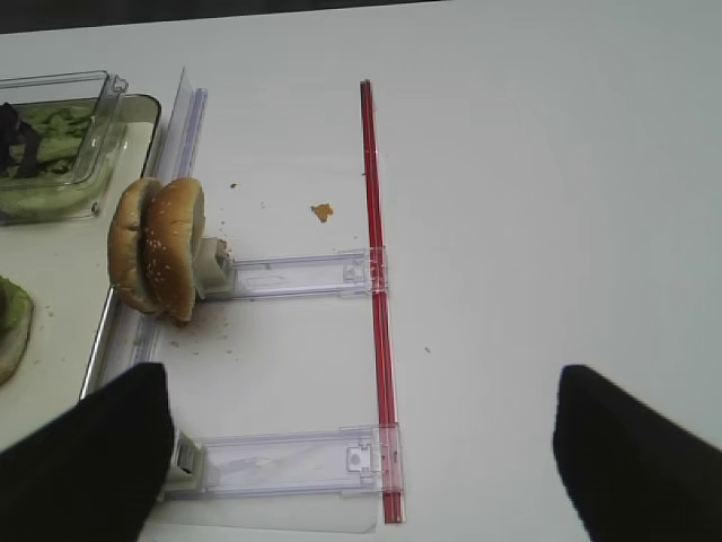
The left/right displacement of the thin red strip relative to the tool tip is 1.5 cm right.
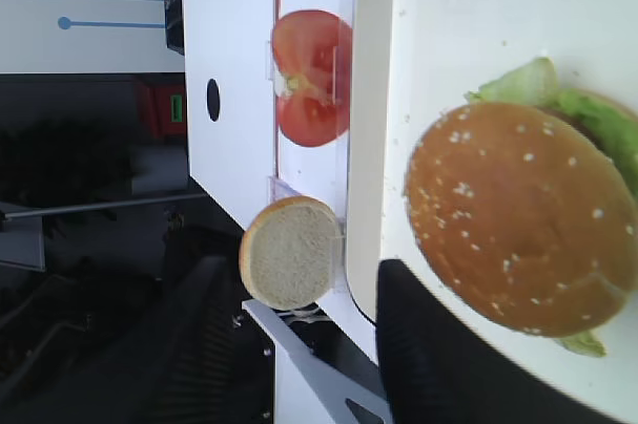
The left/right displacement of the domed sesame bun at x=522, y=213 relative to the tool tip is 7.4 cm right.
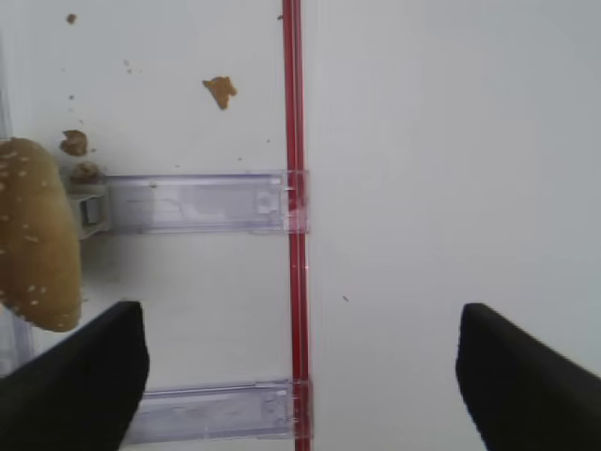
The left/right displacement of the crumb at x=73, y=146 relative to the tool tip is 12.6 cm left.
